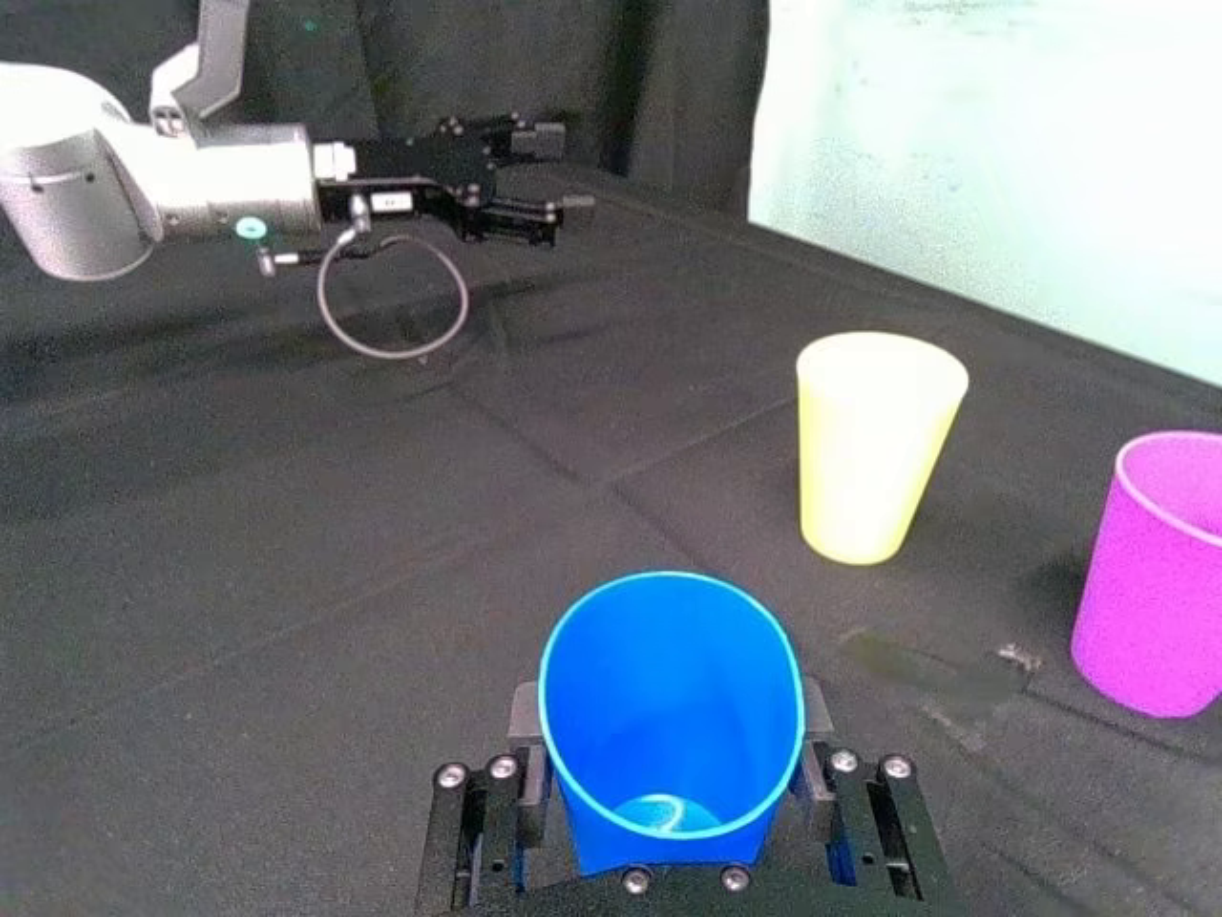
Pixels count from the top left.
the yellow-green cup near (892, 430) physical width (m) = 0.052
